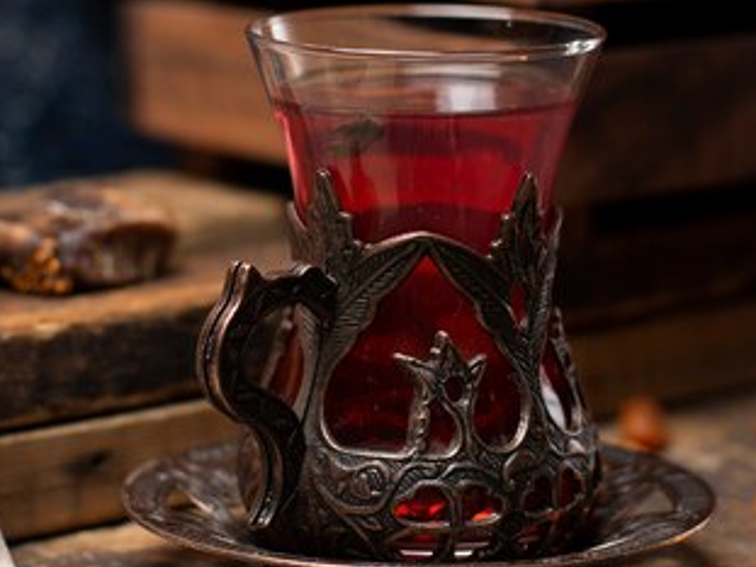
Given the glass rim and the point at column 23, row 166, return the one farther from the camera.
=> the point at column 23, row 166
Camera distance of the point at column 587, row 322? [inches]
=> 31.0 inches
Judging from the image, how far is the point at column 159, row 298 from the glass rim located at column 433, row 10? [inches]
=> 3.8 inches
Which would the camera see as farther away: the point at column 159, row 298 or the point at column 6, row 79?
=> the point at column 6, row 79
how far the point at column 6, row 79 from the point at column 587, row 322
[inches]
=> 6.6 inches
